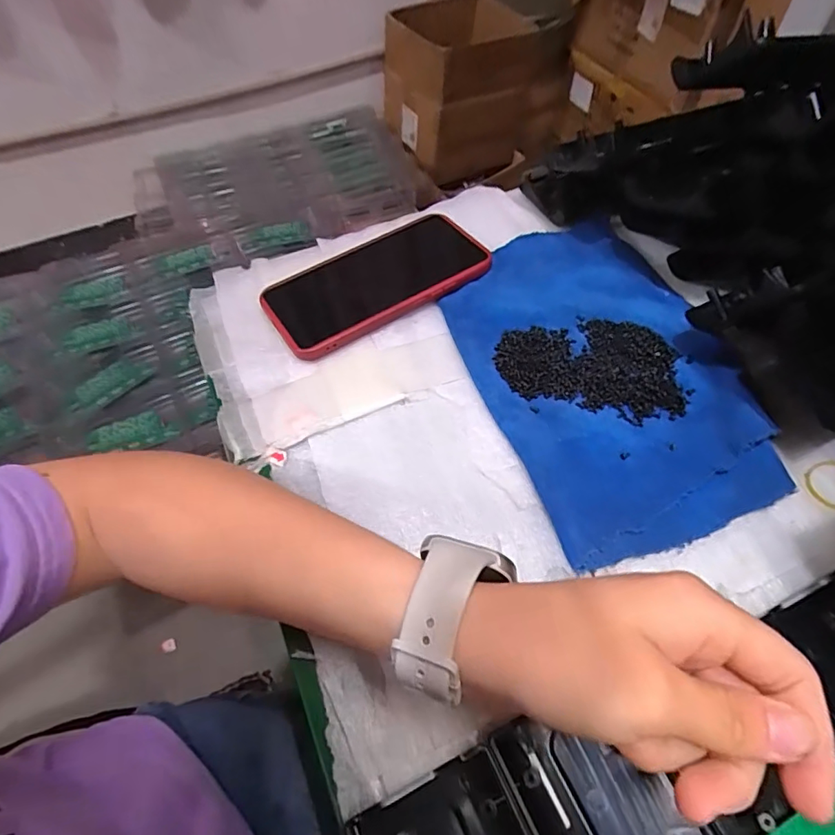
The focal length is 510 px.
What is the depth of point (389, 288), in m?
0.37
